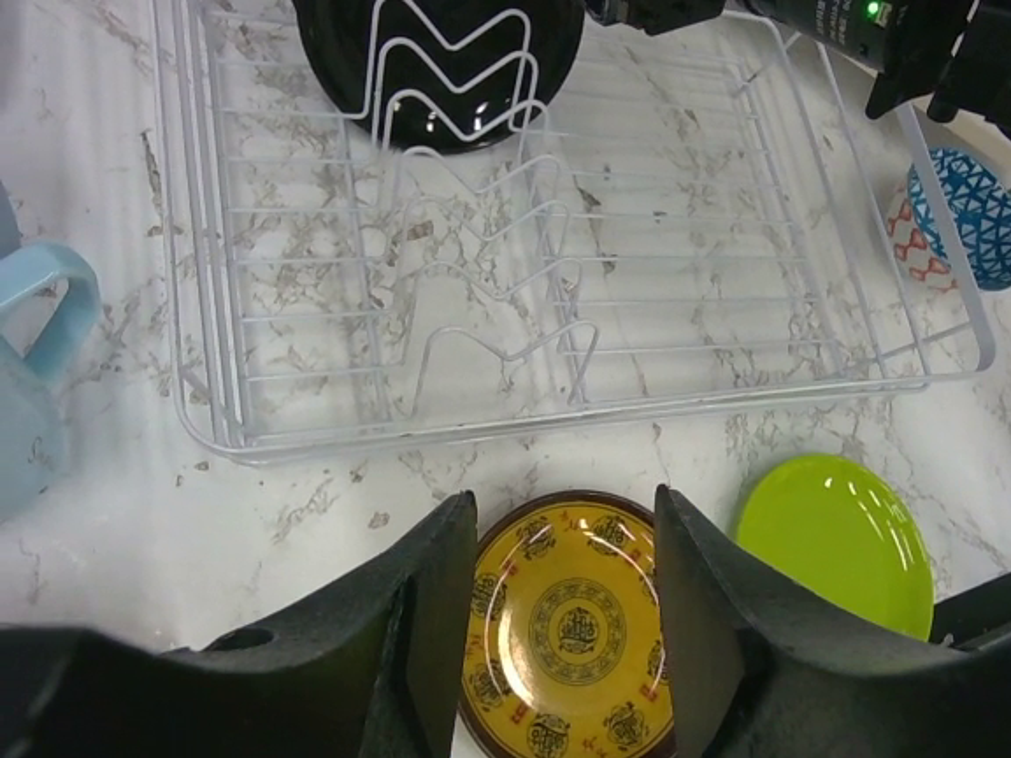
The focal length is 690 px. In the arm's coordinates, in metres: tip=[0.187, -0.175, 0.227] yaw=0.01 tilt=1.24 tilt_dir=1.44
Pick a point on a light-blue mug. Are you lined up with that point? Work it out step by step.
Light-blue mug: at (27, 378)
Spot straight below the gripper: (408, 594)
Error right in the picture: about -0.149 m
Error up in the picture: about 0.063 m
Picture right, in the arm's axes = (cos(yaw), sin(yaw)) = (cos(0.01), sin(0.01)) = (1.000, 0.010)
Picture up, in the arm's axes = (-sin(yaw), cos(yaw)) = (-0.010, 1.000)
Move = error right * picture right + error up * picture up = -0.149 * (1.000, 0.010) + 0.063 * (-0.010, 1.000) = (-0.150, 0.062) m
Target = tip + move = (0.187, -0.175) + (-0.150, 0.062) = (0.037, -0.113) m
Distance to move = sqrt((-0.150)^2 + 0.062^2) = 0.162 m
Lined up (within 0.02 m)? 0.162 >= 0.02, so no
